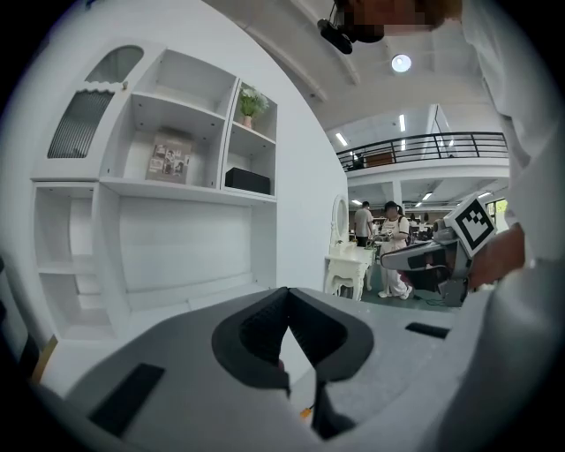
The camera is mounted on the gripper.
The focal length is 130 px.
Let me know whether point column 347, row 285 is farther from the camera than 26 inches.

Yes.

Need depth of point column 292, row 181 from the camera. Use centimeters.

About 108.3 centimeters.

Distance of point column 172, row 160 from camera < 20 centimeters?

No.

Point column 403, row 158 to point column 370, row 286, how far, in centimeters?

About 378.3 centimeters.

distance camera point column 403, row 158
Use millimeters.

About 2955 millimeters.

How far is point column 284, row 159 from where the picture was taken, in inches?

About 39.8 inches.

